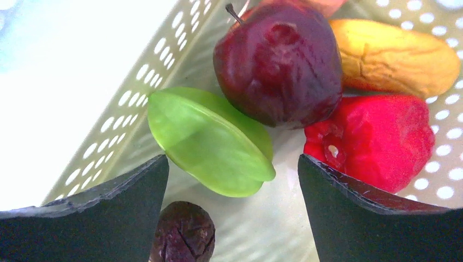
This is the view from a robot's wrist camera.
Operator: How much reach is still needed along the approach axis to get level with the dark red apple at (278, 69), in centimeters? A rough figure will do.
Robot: 2 cm
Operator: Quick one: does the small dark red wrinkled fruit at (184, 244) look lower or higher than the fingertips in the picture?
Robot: lower
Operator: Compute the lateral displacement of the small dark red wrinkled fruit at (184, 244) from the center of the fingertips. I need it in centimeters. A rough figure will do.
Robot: left: 3 cm
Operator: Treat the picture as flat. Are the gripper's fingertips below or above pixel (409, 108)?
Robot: below
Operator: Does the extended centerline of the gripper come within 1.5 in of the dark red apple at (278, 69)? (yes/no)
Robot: no
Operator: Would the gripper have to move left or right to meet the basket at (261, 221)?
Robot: right
